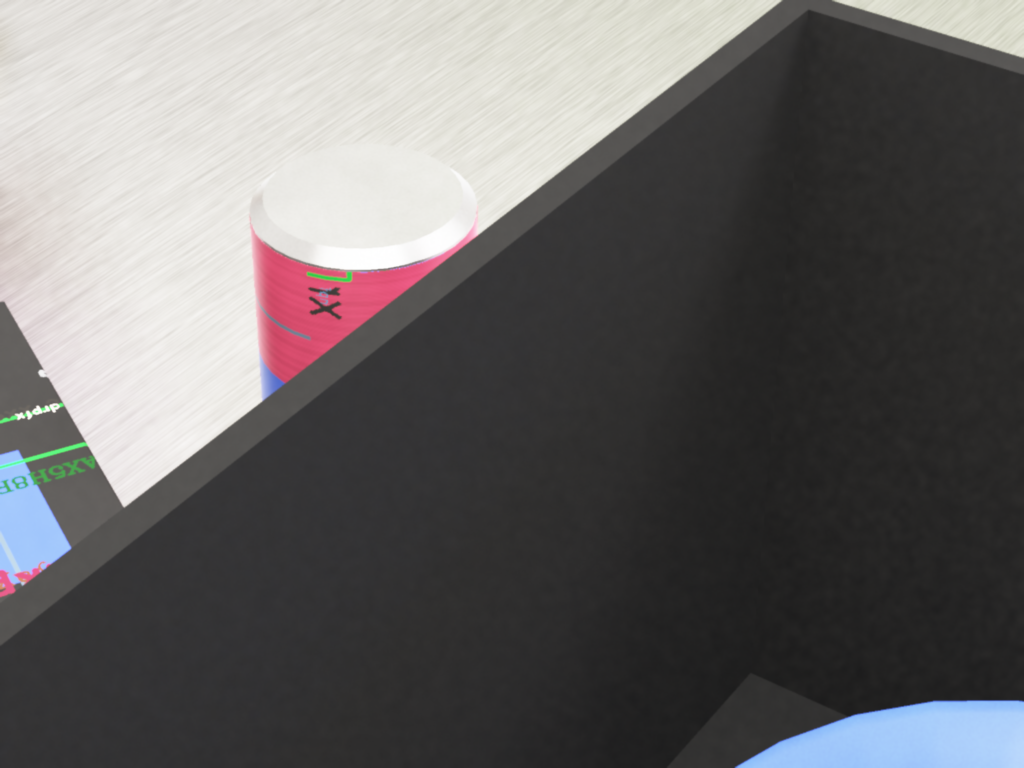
1. Distance between point (54,755) and point (78,432) please
Report lengths in centimetres.
30.7
2. At what distance from the camera does point (886,39) appear? Report lengths in centimetres.
57.6
3. Need the closer of point (54,755) and point (849,462) to the camera.
point (54,755)
4. How far off is point (411,382) from whoever took this picture? Report lengths in centimetres.
48.5
